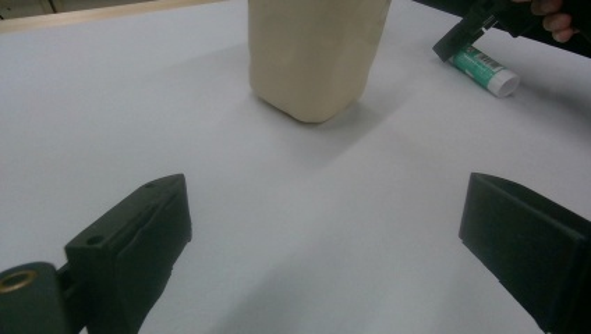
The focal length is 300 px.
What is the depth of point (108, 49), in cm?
29.3
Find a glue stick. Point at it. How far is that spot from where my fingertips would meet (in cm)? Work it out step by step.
Where the fingertips would meet: pixel (321, 187), depth ≈ 11.4 cm
Glue stick: pixel (489, 73), depth ≈ 30.9 cm
Forward = object depth - fingertip depth = 30.9 - 11.4 = 19.5 cm
Right of the fingertips ≈ 19.0 cm
Down from the fingertips ≈ -10.5 cm
Distance = sqrt(forward^2 + right^2 + down^2) = sqrt(19.5^2 + 19.0^2 + (-10.5)^2) = 29.2 cm
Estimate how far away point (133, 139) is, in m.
0.209
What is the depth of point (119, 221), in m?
0.066
